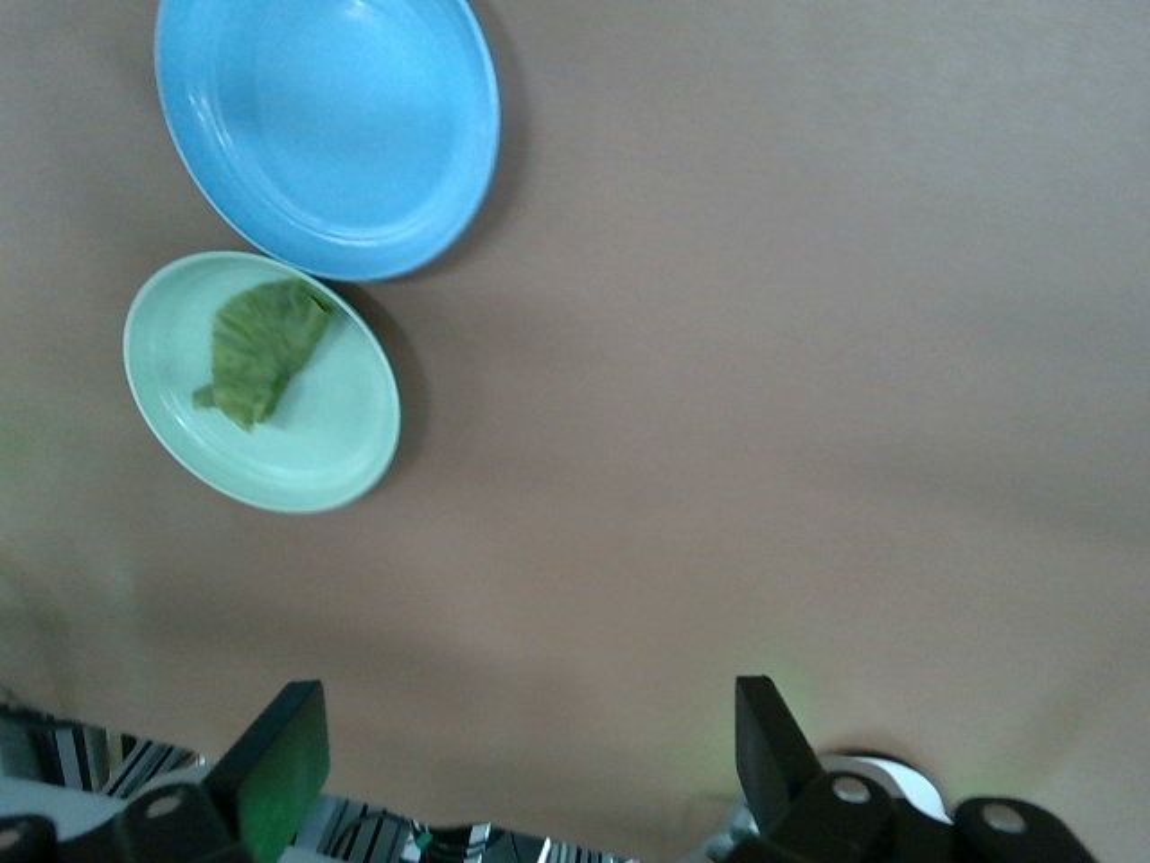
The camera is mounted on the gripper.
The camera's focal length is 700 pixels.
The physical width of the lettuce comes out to 6.4 centimeters.
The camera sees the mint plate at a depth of 51.0 centimeters.
